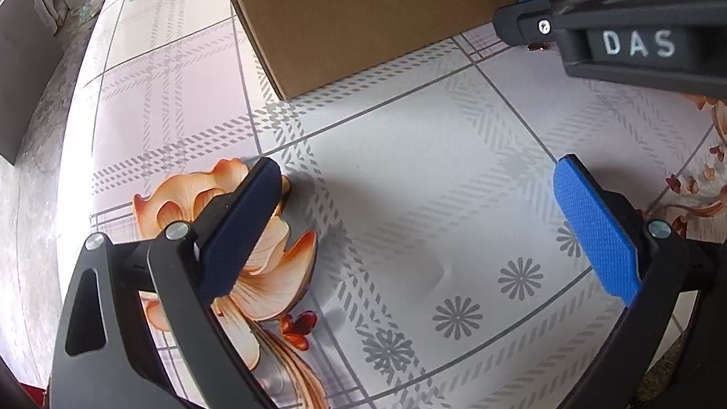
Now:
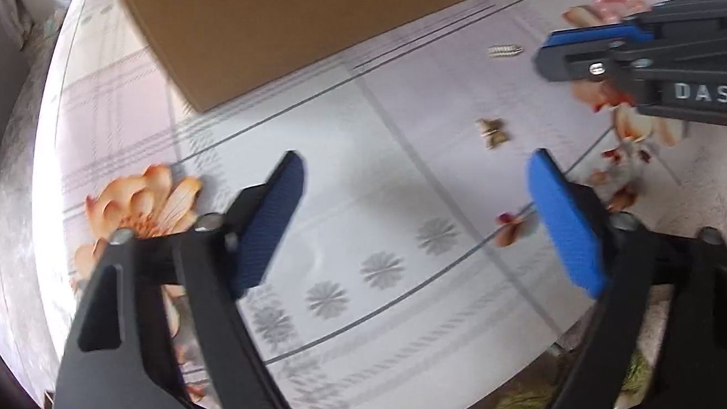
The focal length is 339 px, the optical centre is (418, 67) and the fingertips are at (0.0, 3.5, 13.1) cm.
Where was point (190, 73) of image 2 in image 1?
[279, 49]
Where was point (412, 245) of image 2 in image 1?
[553, 248]
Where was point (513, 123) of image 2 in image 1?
[633, 119]
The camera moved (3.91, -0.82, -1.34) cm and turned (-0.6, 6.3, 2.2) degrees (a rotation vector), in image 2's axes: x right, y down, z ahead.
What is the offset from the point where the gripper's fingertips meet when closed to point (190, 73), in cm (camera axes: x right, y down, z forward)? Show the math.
Same point in image 1: (279, 49)
Lens distortion: too large to triangulate
Depth by eye ≈ 13.0 cm
Right of the camera ≈ -10.4 cm
Down from the camera ≈ 0.2 cm
Offset = (right, down, depth) - fingertips = (-10.4, 0.2, 13.0) - (0.0, 3.5, 13.1) = (-10.4, -3.3, -0.1) cm
Between the fingers? no
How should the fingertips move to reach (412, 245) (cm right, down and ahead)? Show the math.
Same point in image 1: (553, 248)
Lens distortion: too large to triangulate
Depth by eye ≈ 11.7 cm
Right of the camera ≈ -0.2 cm
Down from the camera ≈ 6.8 cm
Offset = (right, down, depth) - fingertips = (-0.2, 6.8, 11.7) - (0.0, 3.5, 13.1) = (-0.2, 3.3, -1.4) cm
Between the fingers? no
